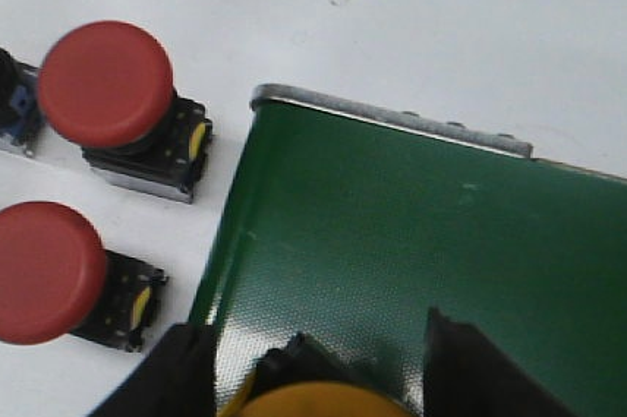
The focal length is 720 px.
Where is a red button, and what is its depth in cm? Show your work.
Pixel: (34, 262)
Opposite edges: (1, 213), (62, 334)
Apparent size = √((62 − 1)² + (334 − 213)²) = 136 px
Actual size ≈ 3.6 cm
Depth = focal length × actual size / apparent size = 720 × 3.6 / 136 = 19.1 cm
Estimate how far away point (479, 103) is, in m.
0.28
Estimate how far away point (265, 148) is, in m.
0.20
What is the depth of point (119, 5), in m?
0.29
